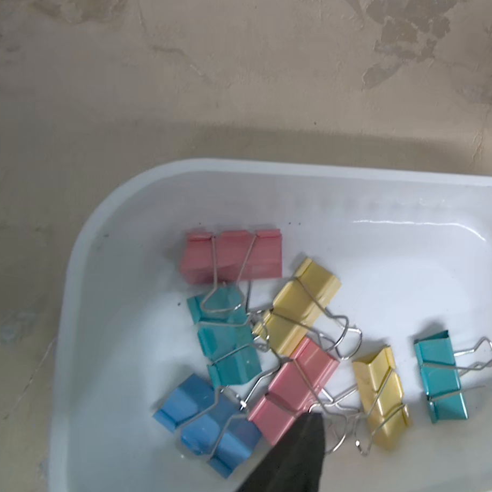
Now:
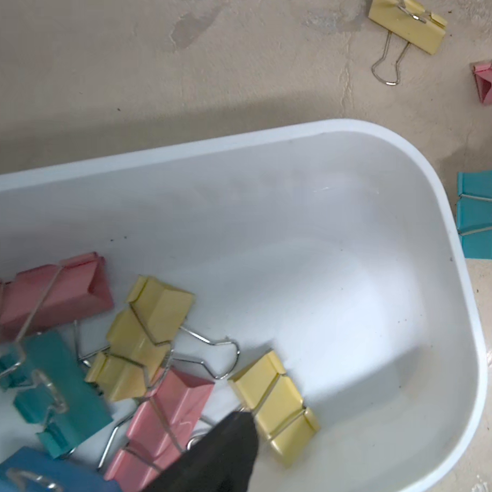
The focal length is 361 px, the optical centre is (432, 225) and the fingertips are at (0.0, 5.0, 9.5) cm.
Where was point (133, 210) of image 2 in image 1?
[320, 205]
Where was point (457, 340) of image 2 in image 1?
out of view
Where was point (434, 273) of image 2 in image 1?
out of view
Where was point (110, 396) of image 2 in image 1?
[274, 349]
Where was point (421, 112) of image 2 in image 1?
out of view
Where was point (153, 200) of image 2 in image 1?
[340, 201]
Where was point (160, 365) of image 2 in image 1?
[305, 334]
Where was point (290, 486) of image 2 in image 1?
[384, 467]
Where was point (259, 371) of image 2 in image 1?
[380, 361]
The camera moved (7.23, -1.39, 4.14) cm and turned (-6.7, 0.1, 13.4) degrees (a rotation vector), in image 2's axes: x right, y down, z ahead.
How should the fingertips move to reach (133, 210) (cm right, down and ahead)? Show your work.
Same point in image 1: (320, 205)
Lens distortion: small
Without the rotation = (320, 205) rotated by (6.7, -0.1, -13.4) degrees = (312, 190)
Shift in x = 312 − 133 = 179 px
Pixels from centre = 312 − 432 = -120 px
Depth = (focal length × move right − pixels from centre × move ahead) ÷ shift = (361 × 7.23 − (-120) × 4.14) ÷ 179 = (2610.03 − (-496.8)) ÷ 179 = 3106.83 ÷ 179 = 17.4 cm
Right of the camera = (x − centre x) × depth ÷ focal length = (133 − 432) × 17.4 ÷ 361 = -14.4 cm
Down from the camera = (y − centre y) × depth ÷ focal length = (210 − 225) × 17.4 ÷ 361 = -0.7 cm
From the fingertips = (right, down, depth) − fingertips = (-14.4, -0.7, 17.4) − (0.0, 5.0, 9.5) = (-14.4, -5.7, 7.9) cm
Would closing now pinch that exact spot? no
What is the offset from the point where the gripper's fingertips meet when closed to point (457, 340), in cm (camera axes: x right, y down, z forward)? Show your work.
Same point in image 1: out of view, so can't triangulate
Depth by eye ≈ 19.1 cm
Right of the camera ≈ 1.4 cm
Down from the camera ≈ 5.7 cm
From the fingertips = (right, down, depth) − fingertips = (1.4, 5.7, 19.1) − (0.0, 5.0, 9.5) = (1.4, 0.7, 9.6) cm
Would closing now pinch that exact spot? no
